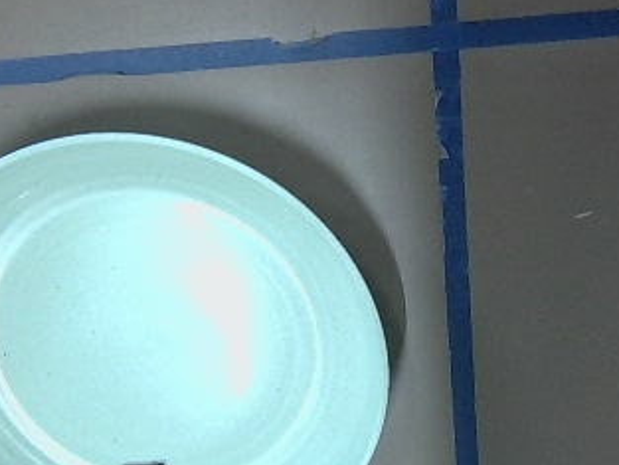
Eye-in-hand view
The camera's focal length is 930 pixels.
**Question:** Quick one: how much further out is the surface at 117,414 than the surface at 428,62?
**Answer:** 6.1 centimeters

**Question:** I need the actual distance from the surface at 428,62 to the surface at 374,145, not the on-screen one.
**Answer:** 3.7 centimeters

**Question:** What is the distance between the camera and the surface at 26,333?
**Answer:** 39.0 centimeters

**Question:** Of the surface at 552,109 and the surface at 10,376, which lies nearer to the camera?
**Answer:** the surface at 552,109

